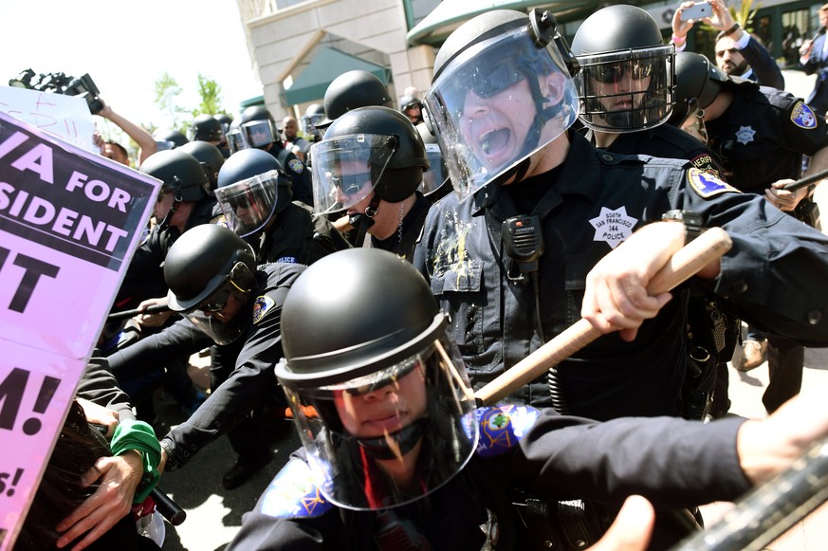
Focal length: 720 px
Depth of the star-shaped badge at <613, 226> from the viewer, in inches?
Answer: 48 inches.
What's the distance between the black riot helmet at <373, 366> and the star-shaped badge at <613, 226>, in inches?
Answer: 21 inches.
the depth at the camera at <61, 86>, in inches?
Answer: 109 inches.
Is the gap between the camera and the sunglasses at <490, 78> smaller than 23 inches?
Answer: Nope.
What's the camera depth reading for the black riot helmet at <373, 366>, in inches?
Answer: 37 inches.
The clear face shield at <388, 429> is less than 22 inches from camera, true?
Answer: Nope.
